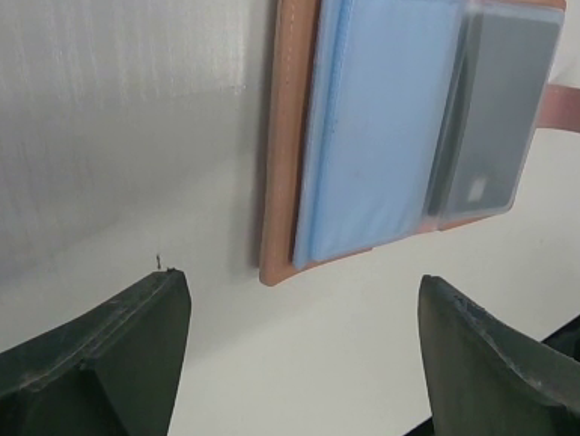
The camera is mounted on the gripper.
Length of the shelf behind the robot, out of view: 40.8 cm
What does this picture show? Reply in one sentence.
A brown item holding a light blue panel and a grey panel lies on a pale surface, with two dark gripper fingers reaching in from the bottom of the view.
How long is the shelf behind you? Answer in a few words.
40.8 cm
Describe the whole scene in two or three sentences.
Your two dark gripper fingers come in from the lower left and lower right, spread apart over a pale grey-white surface. Beyond them is a brown-edged item, possibly a wallet or card holder, with a light blue panel and a grey panel side by side. A pinkish-brown strap-like piece shows at the right edge, and there are dark shapes in the lower right corner.
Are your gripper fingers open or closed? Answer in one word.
Open
What's the as-the-crow-flies distance from the grey card near (502, 98) to the light blue card near (381, 121) (centimetres)?
About 7.0 cm.
So how far away from us is the light blue card near (381, 121) in this picture (centimetres)?
About 20.6 cm.
From where this photo was taken, how far away is the grey card near (502, 98) (centimetres)?
About 24.4 cm.
